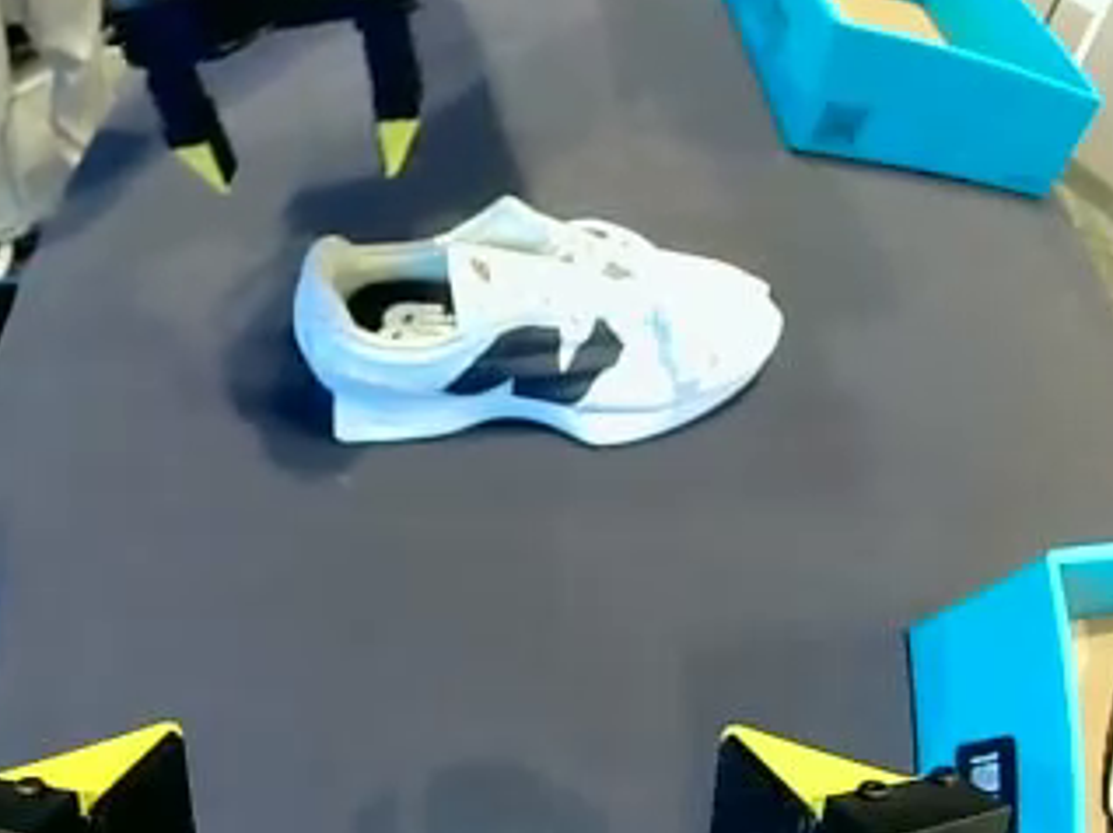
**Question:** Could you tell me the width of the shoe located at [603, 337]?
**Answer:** About 4.7 in across.

